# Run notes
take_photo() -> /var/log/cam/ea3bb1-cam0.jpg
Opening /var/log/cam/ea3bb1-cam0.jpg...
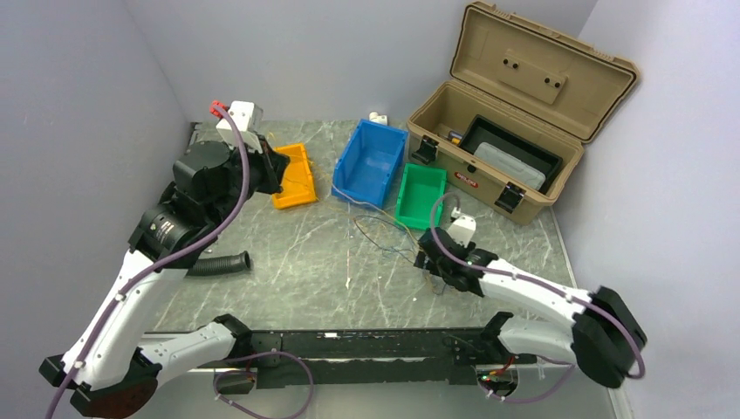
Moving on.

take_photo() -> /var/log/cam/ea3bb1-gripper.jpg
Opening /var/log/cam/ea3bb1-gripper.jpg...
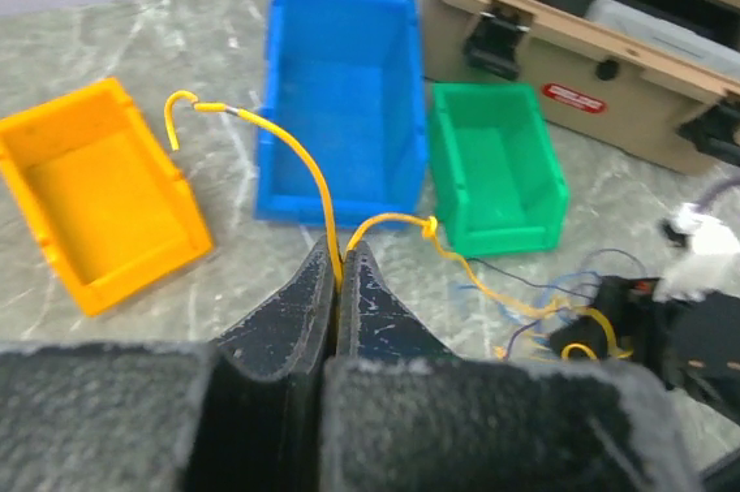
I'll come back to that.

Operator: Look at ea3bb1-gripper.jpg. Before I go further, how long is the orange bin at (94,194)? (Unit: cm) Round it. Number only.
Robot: 19
